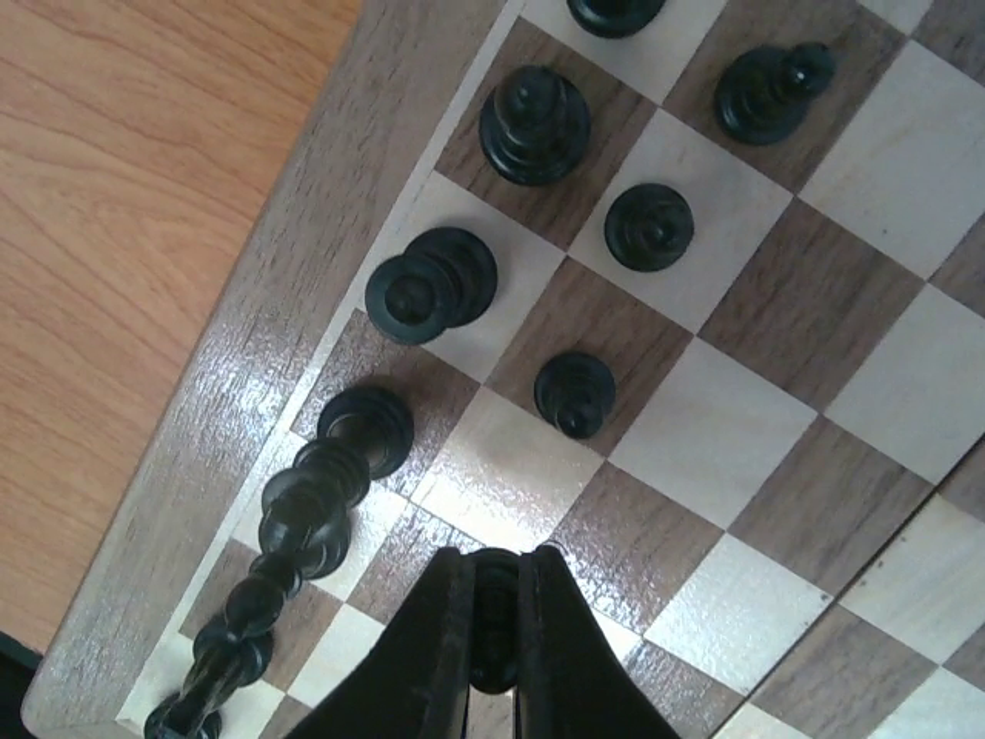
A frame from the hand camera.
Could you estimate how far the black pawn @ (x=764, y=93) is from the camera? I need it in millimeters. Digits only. 95
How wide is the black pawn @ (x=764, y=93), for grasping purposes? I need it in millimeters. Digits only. 15
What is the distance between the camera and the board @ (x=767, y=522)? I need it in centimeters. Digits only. 12.4
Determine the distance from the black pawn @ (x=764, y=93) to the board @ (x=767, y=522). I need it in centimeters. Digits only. 8.2
